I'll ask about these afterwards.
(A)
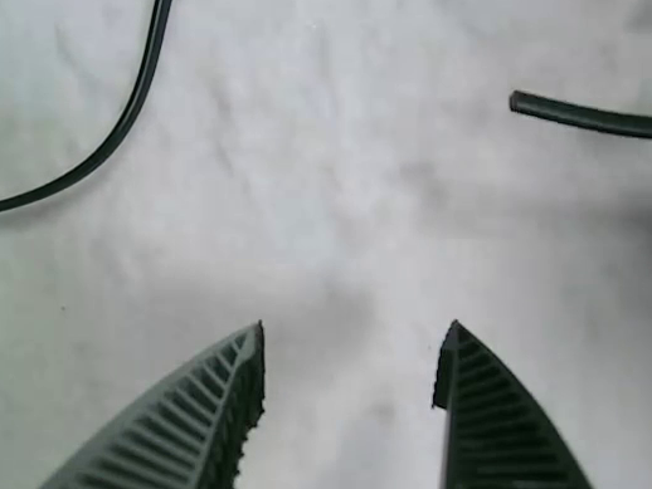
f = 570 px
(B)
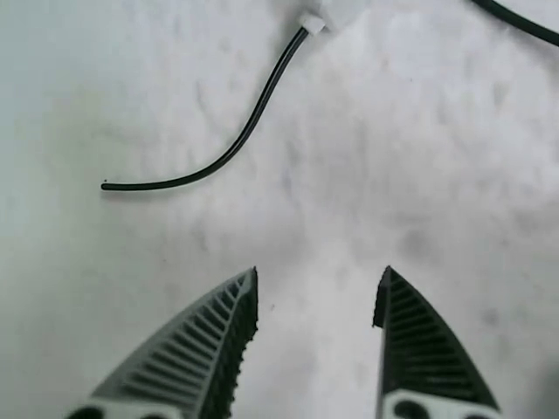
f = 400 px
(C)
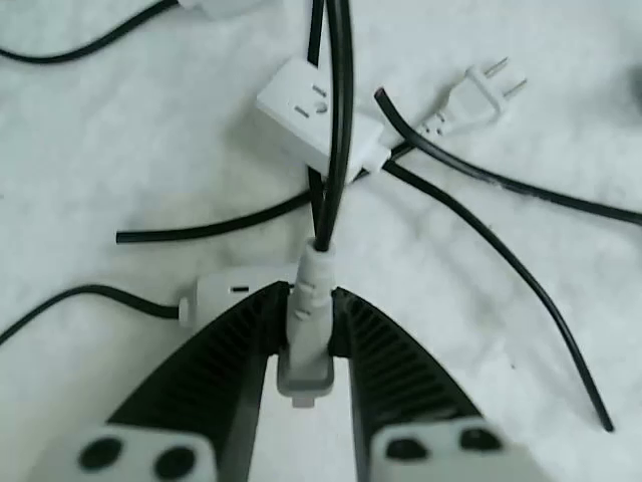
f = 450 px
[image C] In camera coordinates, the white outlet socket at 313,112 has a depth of 18.2 cm.
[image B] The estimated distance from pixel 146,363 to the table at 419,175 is 11.4 cm.
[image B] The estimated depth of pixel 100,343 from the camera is 16.5 cm.
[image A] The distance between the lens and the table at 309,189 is 13.8 cm.
